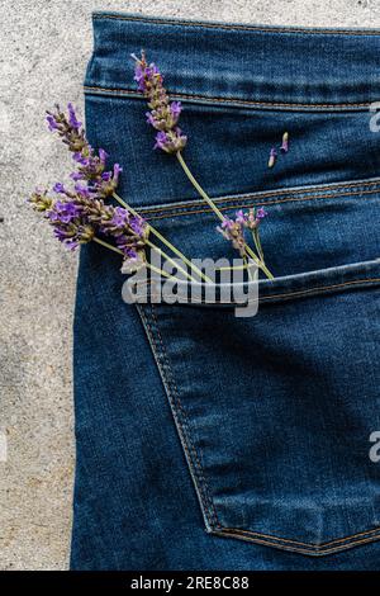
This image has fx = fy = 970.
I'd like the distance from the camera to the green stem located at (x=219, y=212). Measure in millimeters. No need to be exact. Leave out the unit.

518

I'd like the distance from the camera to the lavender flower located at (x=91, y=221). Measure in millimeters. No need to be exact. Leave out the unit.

514

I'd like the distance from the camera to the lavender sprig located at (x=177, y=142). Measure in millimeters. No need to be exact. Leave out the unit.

513

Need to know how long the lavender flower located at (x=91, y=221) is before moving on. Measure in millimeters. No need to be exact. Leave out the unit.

66

